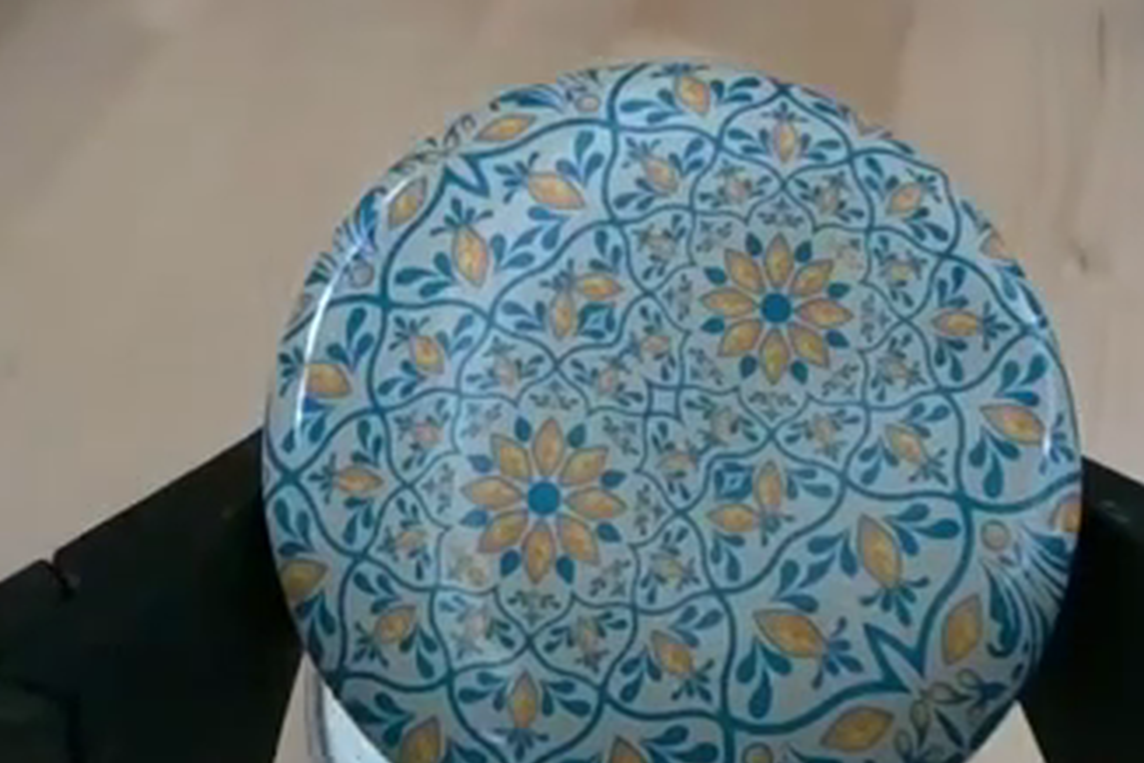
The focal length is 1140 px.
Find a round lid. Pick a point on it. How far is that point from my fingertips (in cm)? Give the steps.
Where the fingertips would meet: pixel (643, 475), depth ~ 11.0 cm
Round lid: pixel (676, 460), depth ~ 8.3 cm
Forward = object depth - fingertip depth = 8.3 - 11.0 = -2.7 cm
Right of the fingertips ~ 0.0 cm
Down from the fingertips ~ -0.6 cm
Total distance = sqrt(forward**2 + right**2 + down**2) = sqrt((-2.7)**2 + 0.0**2 + (-0.6)**2) = 2.8 cm
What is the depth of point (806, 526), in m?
0.081
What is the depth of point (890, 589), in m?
0.080
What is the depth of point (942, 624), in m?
0.079
